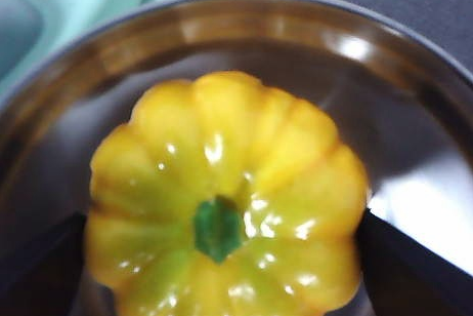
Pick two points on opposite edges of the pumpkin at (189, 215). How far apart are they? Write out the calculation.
True size ≈ 6.0 cm
Endpoints: (91, 207), (354, 230)
Size in pixels = √((354 - 91)² + (230 - 207)²) = 264 px
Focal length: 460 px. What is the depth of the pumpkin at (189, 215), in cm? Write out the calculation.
Depth = focal length × true size / size in pixels = 460 × 6.0 / 264 = 10.5 cm
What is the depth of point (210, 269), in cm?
10.0
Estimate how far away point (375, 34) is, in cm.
11.3
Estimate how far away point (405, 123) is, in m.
0.128
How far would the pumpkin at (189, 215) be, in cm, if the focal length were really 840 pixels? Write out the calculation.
Depth = focal length × true size / size in pixels = 840 × 6.0 / 264 = 19.1 cm
